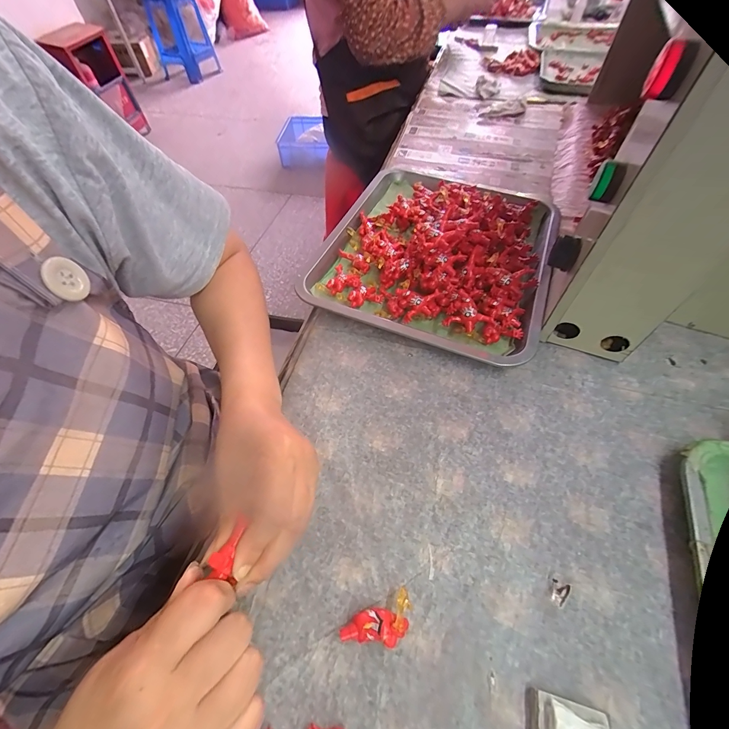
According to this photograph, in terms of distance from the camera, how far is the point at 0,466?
6.54 inches

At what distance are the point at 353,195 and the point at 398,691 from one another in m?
1.293

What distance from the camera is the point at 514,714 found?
0.199 m

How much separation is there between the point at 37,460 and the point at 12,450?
0.051ft

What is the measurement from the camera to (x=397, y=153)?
60.7 cm

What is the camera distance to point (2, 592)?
17.3cm

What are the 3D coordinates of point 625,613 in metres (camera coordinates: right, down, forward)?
(0.173, 0.164, 0.226)

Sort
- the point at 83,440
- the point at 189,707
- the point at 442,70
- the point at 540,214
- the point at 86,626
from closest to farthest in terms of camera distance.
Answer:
the point at 189,707, the point at 83,440, the point at 86,626, the point at 540,214, the point at 442,70

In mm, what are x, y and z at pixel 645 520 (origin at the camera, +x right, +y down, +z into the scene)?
(213, 118, 260)

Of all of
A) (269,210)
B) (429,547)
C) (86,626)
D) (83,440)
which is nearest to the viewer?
(83,440)

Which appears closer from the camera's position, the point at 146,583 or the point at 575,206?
the point at 146,583

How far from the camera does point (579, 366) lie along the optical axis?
1.109 feet

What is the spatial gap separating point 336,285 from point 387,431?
177 mm

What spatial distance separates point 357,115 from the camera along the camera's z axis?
928mm

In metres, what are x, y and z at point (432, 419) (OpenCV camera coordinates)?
(0.062, 0.050, 0.309)

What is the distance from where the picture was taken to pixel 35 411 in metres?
0.179

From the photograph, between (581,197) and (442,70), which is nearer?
(581,197)

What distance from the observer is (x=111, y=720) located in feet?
0.476

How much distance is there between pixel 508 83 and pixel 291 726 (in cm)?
112.8

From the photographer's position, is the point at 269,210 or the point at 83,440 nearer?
the point at 83,440

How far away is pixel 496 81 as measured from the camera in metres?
0.783

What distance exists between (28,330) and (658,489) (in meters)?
0.434

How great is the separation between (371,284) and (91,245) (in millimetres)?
258
